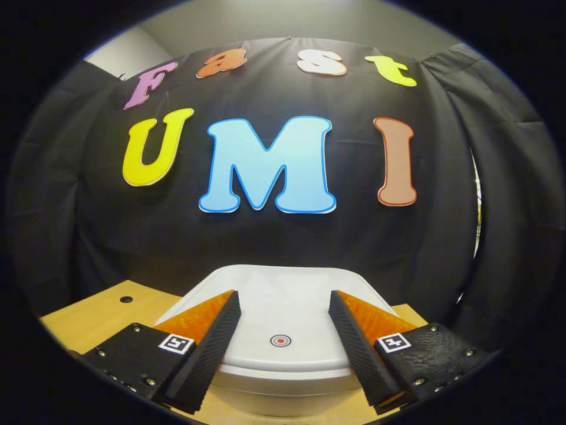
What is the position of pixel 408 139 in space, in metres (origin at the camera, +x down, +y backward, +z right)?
(-0.267, -0.446, 0.392)

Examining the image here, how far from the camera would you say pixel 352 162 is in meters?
0.45

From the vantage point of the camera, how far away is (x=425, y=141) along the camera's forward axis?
0.45 m

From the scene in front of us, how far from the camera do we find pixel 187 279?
510 millimetres

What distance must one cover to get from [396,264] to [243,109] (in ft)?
2.36

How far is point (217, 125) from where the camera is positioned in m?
0.47

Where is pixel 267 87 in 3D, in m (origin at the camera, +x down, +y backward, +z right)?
(-0.460, -0.472, -0.050)

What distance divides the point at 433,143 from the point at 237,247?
2.459ft

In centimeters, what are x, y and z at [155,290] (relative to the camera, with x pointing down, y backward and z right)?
(32.4, -51.6, -47.7)

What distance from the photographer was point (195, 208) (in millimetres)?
481

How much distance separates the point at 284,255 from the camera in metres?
0.48

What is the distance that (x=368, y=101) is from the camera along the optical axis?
0.45m

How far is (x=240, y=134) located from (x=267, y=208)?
244 millimetres

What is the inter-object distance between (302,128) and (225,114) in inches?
9.51

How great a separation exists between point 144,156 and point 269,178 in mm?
460

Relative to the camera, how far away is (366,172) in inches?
17.91

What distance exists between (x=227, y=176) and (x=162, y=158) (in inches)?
9.89

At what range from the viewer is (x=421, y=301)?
47.0cm
